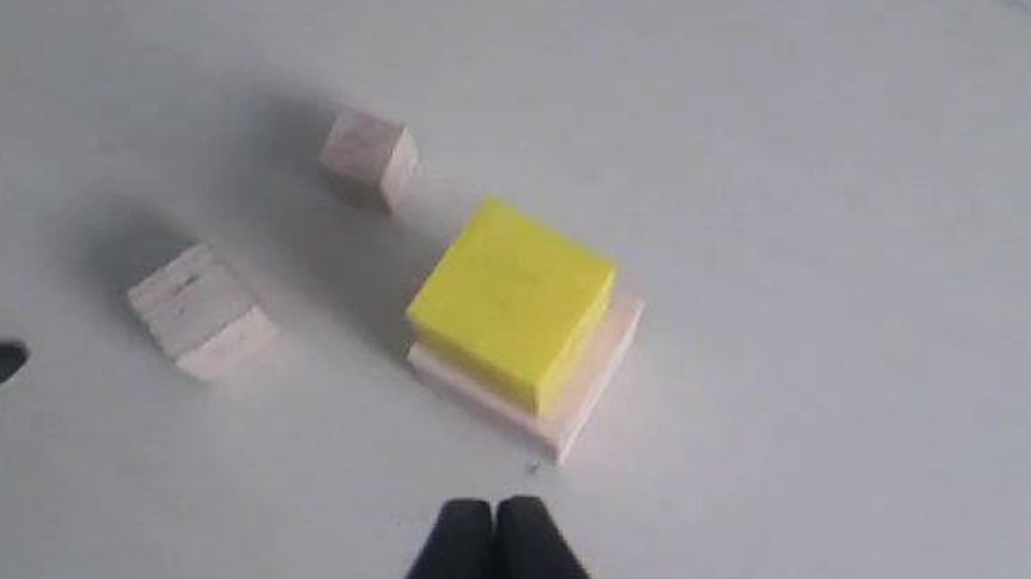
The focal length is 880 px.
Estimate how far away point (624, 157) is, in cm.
50.2
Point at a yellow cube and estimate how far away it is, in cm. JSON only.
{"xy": [511, 305], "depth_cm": 33.4}
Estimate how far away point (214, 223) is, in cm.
51.6
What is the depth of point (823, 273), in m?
0.471
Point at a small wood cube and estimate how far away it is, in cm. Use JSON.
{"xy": [203, 318], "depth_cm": 45.0}
